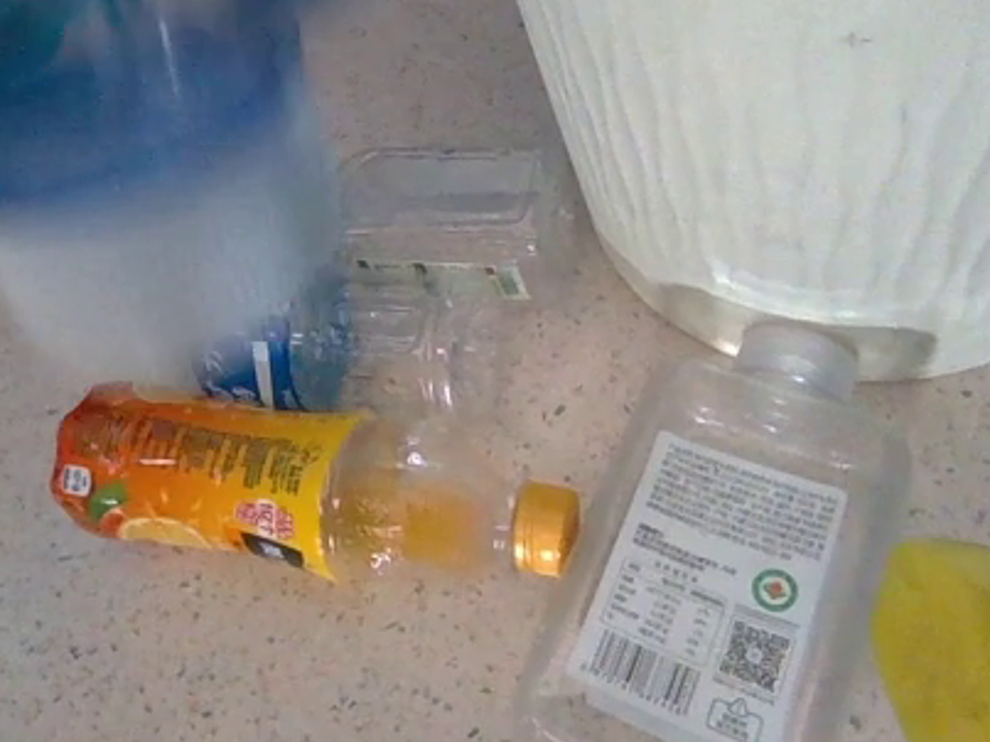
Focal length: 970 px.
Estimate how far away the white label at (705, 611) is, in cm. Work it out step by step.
True size ~ 8.7 cm
Endpoints: (664, 741), (754, 463)
Apparent size = sqrt((754 - 664)**2 + (741 - 463)**2) = 292 px
Distance from the camera = focal length * true size / apparent size = 970 * 8.7 / 292 = 28.9 cm
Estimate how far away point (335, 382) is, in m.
0.392
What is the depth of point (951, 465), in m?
0.334
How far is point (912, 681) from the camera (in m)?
0.088
